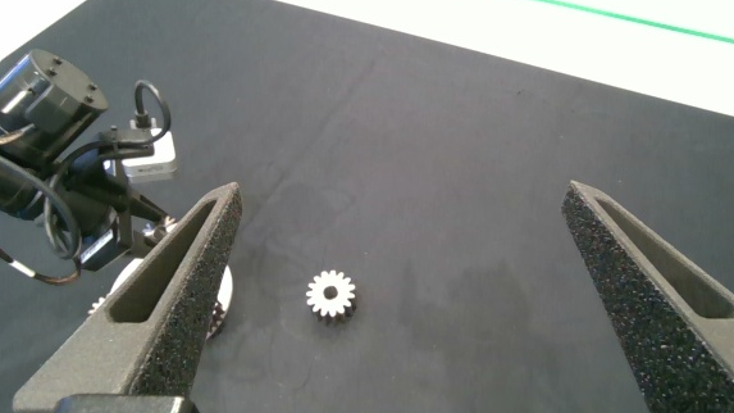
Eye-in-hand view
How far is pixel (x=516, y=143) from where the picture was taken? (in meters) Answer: Pixel (x=516, y=143) sits about 0.577 meters away.
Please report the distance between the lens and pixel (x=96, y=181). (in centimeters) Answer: Close to 33.4 centimeters.
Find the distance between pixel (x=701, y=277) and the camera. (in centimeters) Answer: I'd say 8.7 centimeters.
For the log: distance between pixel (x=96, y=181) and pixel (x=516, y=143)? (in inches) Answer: It comes to 19.5 inches.
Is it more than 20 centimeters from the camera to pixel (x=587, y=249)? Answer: no
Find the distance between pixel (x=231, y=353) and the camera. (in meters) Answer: Estimated at 0.432 meters.
